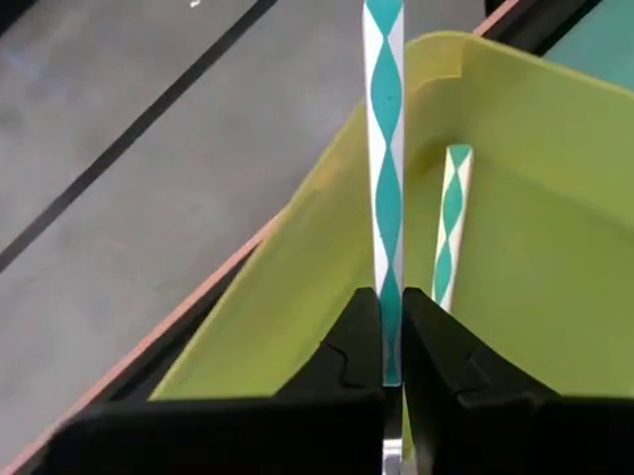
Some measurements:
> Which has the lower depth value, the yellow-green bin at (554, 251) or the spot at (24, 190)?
the yellow-green bin at (554, 251)
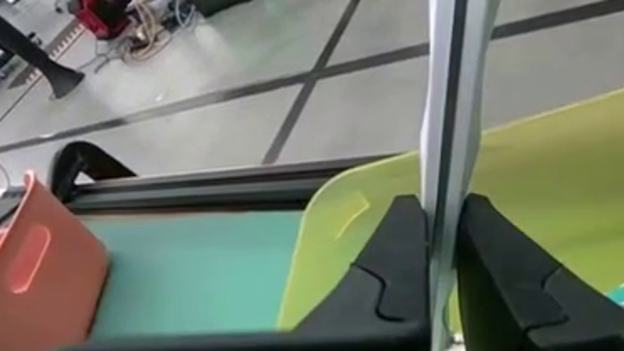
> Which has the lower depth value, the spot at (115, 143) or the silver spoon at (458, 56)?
the silver spoon at (458, 56)
